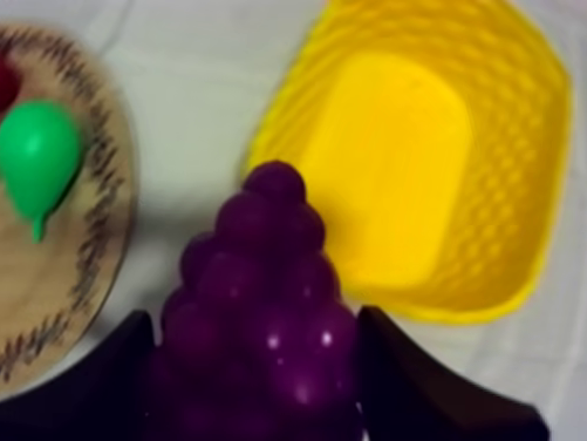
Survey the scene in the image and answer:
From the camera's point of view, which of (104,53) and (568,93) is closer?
(568,93)

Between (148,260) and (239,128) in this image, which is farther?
(239,128)

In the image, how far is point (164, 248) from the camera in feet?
1.01

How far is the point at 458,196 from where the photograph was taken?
1.128 ft

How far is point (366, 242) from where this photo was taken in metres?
0.33

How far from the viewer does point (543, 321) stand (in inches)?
13.45

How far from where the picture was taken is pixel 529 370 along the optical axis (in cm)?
33.2

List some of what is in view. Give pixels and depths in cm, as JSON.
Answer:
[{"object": "yellow basket", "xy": [557, 153], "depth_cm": 26.0}]

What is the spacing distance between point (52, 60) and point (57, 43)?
15mm

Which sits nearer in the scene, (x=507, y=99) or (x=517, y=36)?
(x=517, y=36)

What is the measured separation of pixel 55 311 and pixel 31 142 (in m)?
0.12

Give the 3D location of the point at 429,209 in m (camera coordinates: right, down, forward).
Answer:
(0.105, -0.009, 0.341)

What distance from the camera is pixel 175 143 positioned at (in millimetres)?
321

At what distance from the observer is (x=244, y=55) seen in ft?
1.12

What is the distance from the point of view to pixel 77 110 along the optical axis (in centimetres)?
30.4

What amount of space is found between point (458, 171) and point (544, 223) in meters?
0.12

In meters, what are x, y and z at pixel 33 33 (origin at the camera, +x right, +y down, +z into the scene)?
(-0.212, -0.155, 0.308)

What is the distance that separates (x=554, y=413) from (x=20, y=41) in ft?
1.83
